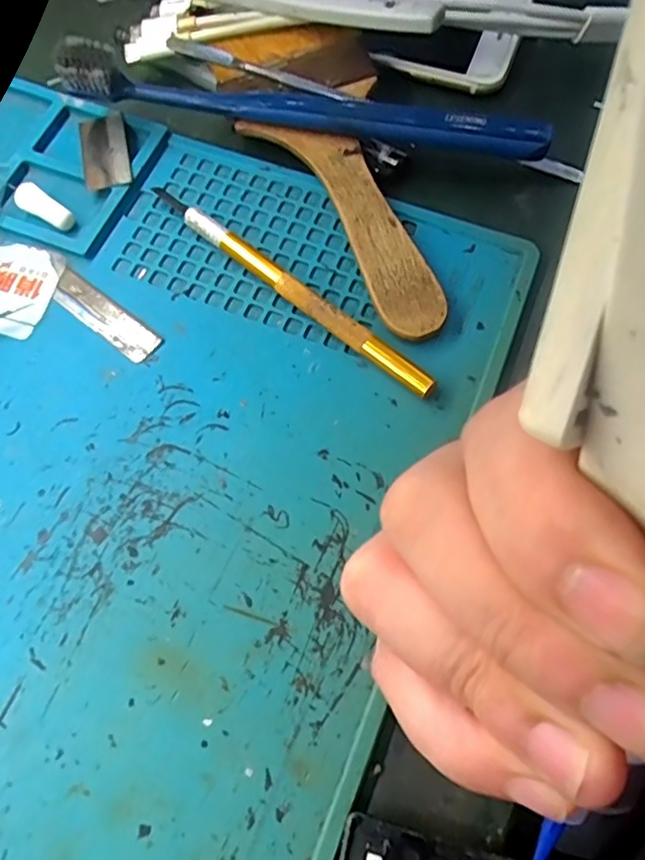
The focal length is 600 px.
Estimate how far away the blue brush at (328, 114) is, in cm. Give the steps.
Edges: (53, 64), (543, 155)
Actual span across the view ≈ 19.8 cm
Span in pixels = √((543 − 53)² + (155 − 64)²) = 498 px
Distance = focal length × actual span / span in pixels = 600 × 19.8 / 498 = 23.9 cm
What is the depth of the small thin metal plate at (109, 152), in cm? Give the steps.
Edges: (99, 118), (110, 188)
Actual span across the view ≈ 2.9 cm
Span in pixels = √((110 − 99)² + (188 − 118)²) = 71 px
Distance = focal length × actual span / span in pixels = 600 × 2.9 / 71 = 24.5 cm
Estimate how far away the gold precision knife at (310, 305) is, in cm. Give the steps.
Edges: (153, 191), (433, 390)
Actual span across the view ≈ 12.6 cm
Span in pixels = √((433 − 153)² + (390 − 191)²) = 344 px
Distance = focal length × actual span / span in pixels = 600 × 12.6 / 344 = 22.0 cm
